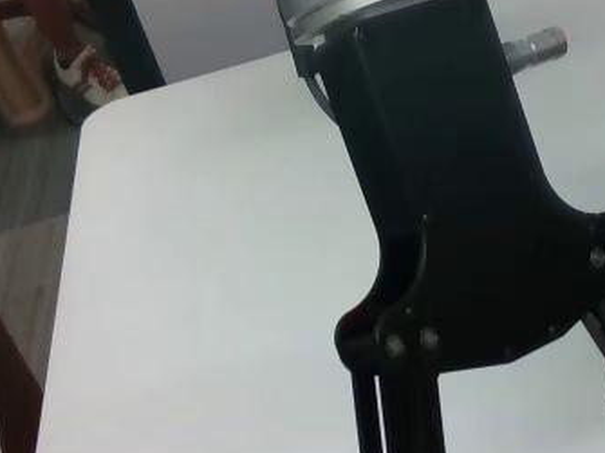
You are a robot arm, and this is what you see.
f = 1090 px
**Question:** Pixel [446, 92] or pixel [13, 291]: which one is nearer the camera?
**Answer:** Pixel [446, 92]

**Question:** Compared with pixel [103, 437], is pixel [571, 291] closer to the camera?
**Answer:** Yes

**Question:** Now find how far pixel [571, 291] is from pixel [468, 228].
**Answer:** 3.4 cm

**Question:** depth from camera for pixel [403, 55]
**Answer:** 27.1 cm

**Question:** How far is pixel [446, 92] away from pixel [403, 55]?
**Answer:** 1.4 cm

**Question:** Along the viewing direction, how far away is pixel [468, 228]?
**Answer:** 27.6 cm

